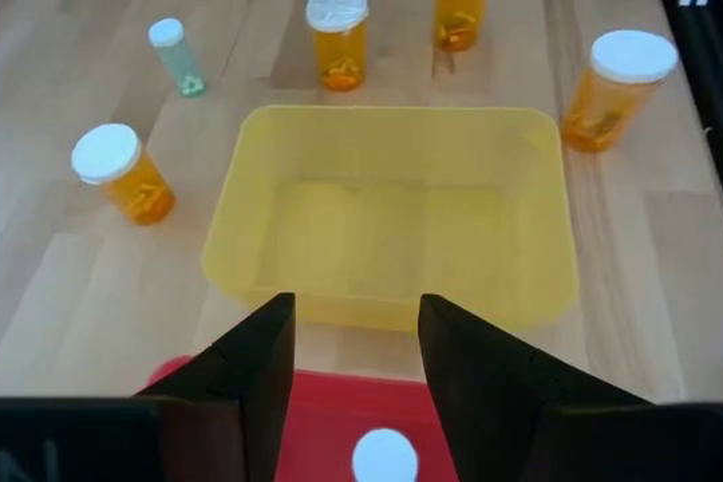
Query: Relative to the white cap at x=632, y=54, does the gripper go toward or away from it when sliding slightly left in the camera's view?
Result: away from
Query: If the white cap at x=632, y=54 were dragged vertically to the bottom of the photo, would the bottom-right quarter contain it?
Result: yes
